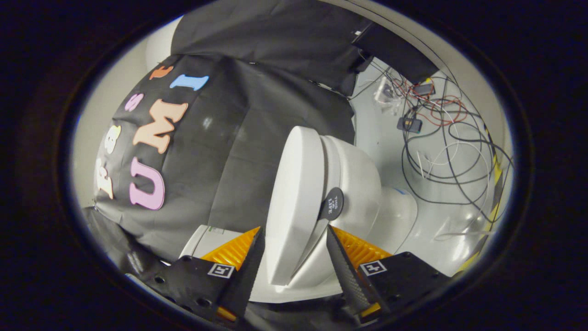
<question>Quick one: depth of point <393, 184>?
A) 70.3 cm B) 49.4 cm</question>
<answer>B</answer>
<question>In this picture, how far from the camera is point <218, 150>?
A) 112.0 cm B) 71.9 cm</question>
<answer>B</answer>
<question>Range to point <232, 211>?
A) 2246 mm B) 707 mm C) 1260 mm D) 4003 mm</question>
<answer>B</answer>
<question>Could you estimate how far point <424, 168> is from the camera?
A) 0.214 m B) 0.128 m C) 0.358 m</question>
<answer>C</answer>
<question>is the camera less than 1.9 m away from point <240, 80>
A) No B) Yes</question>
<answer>B</answer>
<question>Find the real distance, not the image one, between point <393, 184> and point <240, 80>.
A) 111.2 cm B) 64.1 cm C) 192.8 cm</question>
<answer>A</answer>
